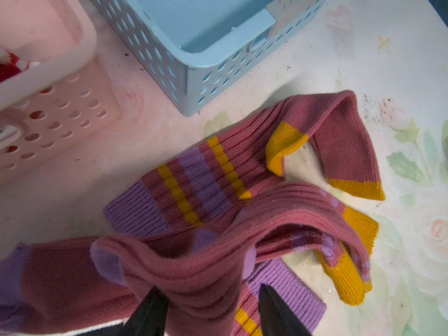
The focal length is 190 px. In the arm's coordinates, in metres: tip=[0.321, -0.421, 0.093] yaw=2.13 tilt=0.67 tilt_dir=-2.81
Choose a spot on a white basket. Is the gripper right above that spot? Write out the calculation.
White basket: pixel (55, 102)
Going straight down, the gripper lands at: (198, 256)
Offset right in the picture: about -0.088 m
Offset up in the picture: about 0.092 m
Picture right, in the arm's axes = (cos(yaw), sin(yaw)) = (cos(2.13), sin(2.13)) = (-0.531, 0.848)
Picture up, in the arm's axes = (-sin(yaw), cos(yaw)) = (-0.848, -0.531)
Move = offset right * picture right + offset up * picture up = -0.088 * (-0.531, 0.848) + 0.092 * (-0.848, -0.531) = (-0.031, -0.123) m
New position = tip + move = (0.321, -0.421) + (-0.031, -0.123) = (0.290, -0.544) m
Distance to move = sqrt((-0.031)^2 + (-0.123)^2) = 0.127 m
Lined up (within 0.02 m)? 0.127 >= 0.02, so no
